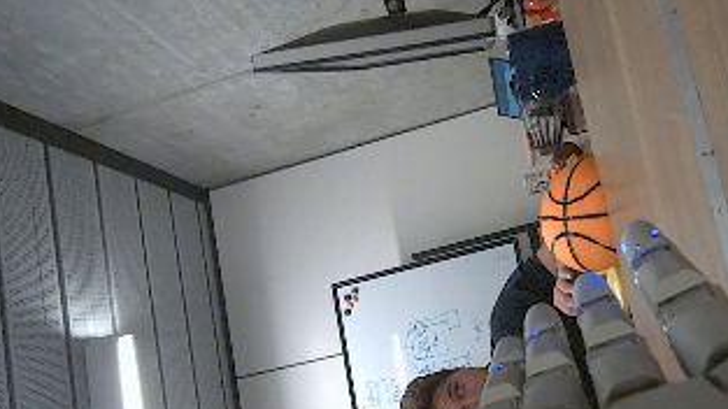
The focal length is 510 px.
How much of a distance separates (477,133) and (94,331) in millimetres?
1672

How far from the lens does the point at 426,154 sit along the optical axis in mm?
2421

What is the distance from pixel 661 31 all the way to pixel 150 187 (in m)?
2.297

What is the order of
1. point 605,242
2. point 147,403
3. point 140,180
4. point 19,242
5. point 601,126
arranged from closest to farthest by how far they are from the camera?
point 601,126 < point 605,242 < point 19,242 < point 147,403 < point 140,180

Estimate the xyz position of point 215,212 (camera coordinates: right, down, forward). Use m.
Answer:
(-0.704, 0.057, 2.673)

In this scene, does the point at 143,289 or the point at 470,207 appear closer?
the point at 143,289

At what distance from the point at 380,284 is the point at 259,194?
0.861m

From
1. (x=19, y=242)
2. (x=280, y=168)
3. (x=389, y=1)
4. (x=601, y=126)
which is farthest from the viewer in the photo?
(x=280, y=168)

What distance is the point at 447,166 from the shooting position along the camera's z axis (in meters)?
2.380

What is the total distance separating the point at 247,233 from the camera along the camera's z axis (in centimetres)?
259.6

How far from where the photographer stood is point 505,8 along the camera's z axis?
87.8 cm

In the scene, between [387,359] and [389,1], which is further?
[387,359]

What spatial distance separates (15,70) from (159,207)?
75.2 cm

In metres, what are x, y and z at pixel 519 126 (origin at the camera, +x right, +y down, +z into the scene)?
(0.716, -0.317, 2.327)

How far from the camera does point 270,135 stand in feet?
7.622

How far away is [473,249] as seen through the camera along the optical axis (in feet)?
6.439

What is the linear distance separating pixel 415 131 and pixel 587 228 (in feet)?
6.519

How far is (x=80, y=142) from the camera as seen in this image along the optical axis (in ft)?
6.778

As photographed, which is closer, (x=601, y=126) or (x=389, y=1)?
(x=601, y=126)

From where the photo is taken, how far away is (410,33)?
79.6 cm

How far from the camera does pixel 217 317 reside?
2.467 metres

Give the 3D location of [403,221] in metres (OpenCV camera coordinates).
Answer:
(0.194, 0.082, 2.379)

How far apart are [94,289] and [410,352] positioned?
1.127 metres
